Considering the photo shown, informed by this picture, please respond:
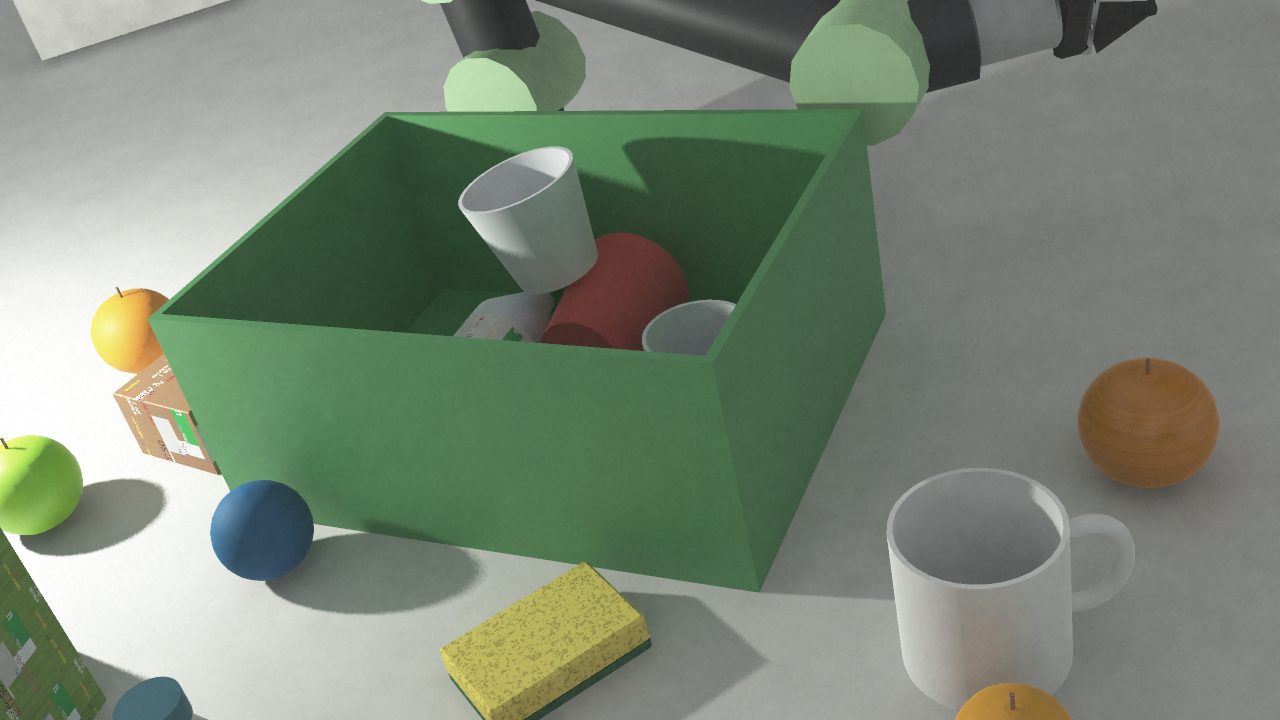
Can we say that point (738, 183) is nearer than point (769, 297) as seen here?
No

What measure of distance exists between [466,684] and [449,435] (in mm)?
156

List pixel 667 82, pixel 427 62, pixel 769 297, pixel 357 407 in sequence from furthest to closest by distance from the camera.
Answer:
pixel 427 62 → pixel 667 82 → pixel 357 407 → pixel 769 297

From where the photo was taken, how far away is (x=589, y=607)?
79.3 centimetres

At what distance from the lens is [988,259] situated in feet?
3.476

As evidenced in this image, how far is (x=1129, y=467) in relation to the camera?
31.02 inches

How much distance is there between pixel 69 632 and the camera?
0.909m

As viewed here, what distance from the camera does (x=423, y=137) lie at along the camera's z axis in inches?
43.05

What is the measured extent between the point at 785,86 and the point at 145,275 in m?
0.672

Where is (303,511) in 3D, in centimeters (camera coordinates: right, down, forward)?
(-22.2, 10.0, 89.5)

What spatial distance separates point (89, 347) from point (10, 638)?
20.24 inches

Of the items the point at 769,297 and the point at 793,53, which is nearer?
the point at 769,297

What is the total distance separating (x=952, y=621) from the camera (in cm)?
67.4

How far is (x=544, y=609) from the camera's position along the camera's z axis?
799mm

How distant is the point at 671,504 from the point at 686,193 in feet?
1.024

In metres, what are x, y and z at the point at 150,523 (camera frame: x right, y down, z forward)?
(-0.359, 0.120, 0.992)

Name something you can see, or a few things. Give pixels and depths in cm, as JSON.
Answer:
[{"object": "mug", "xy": [990, 548], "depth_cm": 75.4}, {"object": "sponge", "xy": [546, 647], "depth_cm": 77.3}]

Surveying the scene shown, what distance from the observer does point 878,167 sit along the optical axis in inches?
47.96
